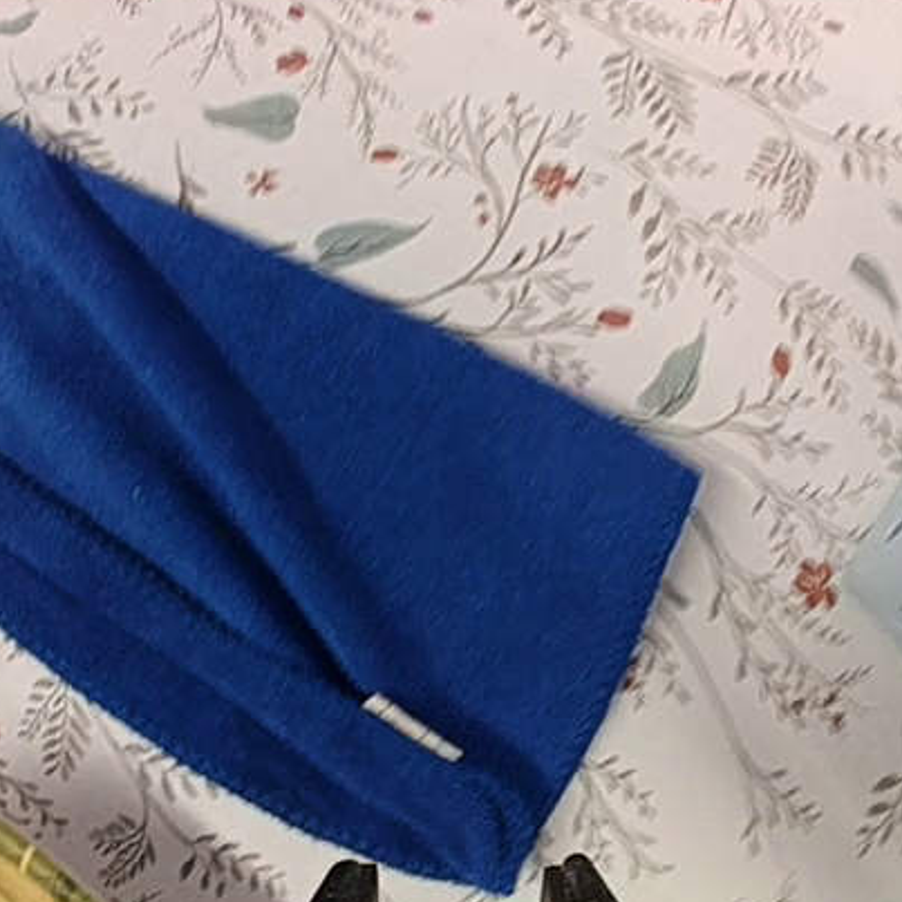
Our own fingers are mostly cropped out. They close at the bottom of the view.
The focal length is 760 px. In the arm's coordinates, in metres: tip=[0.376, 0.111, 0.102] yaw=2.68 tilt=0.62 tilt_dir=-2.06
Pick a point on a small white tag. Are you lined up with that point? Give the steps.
Small white tag: pixel (381, 706)
Spot straight below the gripper: (453, 777)
Offset right in the image ~ -0.017 m
Offset up in the image ~ 0.017 m
Image right, in the arm's axes = (cos(yaw), sin(yaw)) = (cos(2.68), sin(2.68)) = (-0.895, 0.445)
Image up, in the arm's axes = (-sin(yaw), cos(yaw)) = (-0.445, -0.895)
Move = offset right * image right + offset up * image up = -0.017 * (-0.895, 0.445) + 0.017 * (-0.445, -0.895) = (0.008, -0.023) m
Goal = tip + move = (0.376, 0.111) + (0.008, -0.023) = (0.384, 0.088) m
Distance to move = sqrt(0.008**2 + (-0.023)**2) = 0.024 m
Lined up (within 0.02 m)? 0.024 >= 0.02, so no
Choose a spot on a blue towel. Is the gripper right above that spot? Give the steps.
Blue towel: pixel (247, 498)
Spot straight below the gripper: (453, 777)
Offset right in the image ~ -0.050 m
Offset up in the image ~ 0.070 m
Image right, in the arm's axes = (cos(yaw), sin(yaw)) = (cos(2.68), sin(2.68)) = (-0.895, 0.445)
Image up, in the arm's axes = (-sin(yaw), cos(yaw)) = (-0.445, -0.895)
Move = offset right * image right + offset up * image up = -0.050 * (-0.895, 0.445) + 0.070 * (-0.445, -0.895) = (0.014, -0.085) m
Goal = tip + move = (0.376, 0.111) + (0.014, -0.085) = (0.390, 0.026) m
Distance to move = sqrt(0.014**2 + (-0.085)**2) = 0.086 m
Lined up (within 0.02 m)? 0.086 >= 0.02, so no
